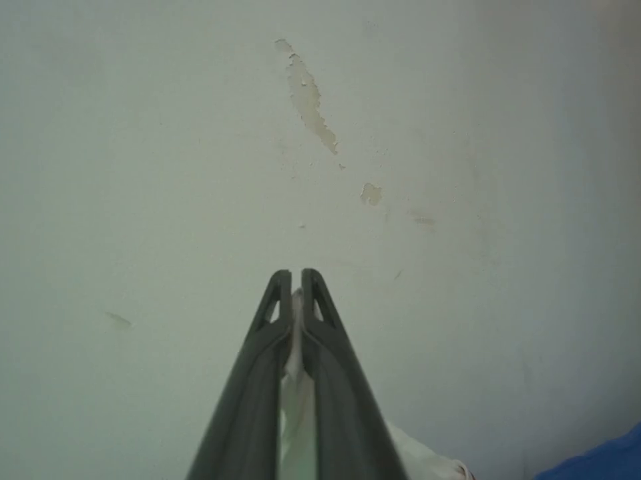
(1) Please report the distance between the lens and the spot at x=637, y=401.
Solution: 0.292 metres
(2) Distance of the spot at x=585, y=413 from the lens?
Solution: 0.275 metres
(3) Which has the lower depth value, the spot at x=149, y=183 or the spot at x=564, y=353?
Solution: the spot at x=149, y=183
